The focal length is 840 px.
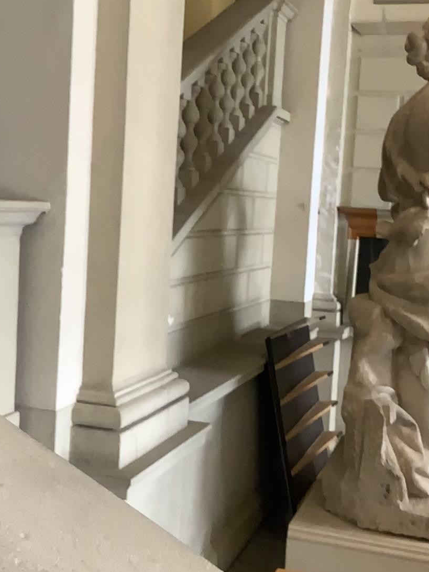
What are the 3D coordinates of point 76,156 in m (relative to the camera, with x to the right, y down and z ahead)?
(-0.54, -0.51, 3.32)

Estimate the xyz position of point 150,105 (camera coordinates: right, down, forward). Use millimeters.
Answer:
(-271, -769, 3584)

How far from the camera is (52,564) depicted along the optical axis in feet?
2.31

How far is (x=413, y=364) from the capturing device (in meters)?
4.88

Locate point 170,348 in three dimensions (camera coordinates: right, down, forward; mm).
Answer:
(-211, 301, 4074)

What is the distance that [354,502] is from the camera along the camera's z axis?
16.0 feet

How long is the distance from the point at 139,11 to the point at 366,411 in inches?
104

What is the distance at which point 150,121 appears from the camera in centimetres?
360

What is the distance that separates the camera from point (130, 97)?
3519 millimetres

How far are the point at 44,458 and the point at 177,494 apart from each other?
10.2ft

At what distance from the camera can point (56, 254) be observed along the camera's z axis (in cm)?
332

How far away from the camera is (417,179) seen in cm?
489

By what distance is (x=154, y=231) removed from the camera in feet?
12.3

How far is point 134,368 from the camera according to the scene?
3692 mm
